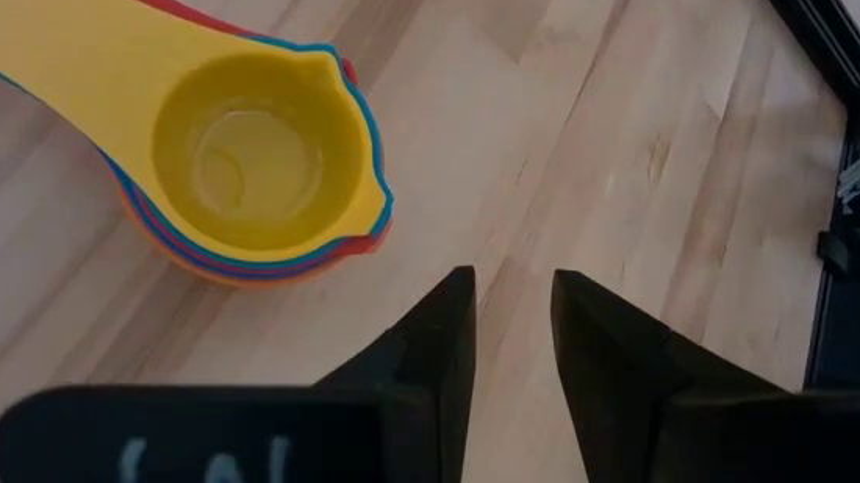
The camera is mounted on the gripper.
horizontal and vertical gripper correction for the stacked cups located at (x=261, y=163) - 8.4 cm to the left; 1.0 cm up
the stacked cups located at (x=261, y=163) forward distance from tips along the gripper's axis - 7.2 cm
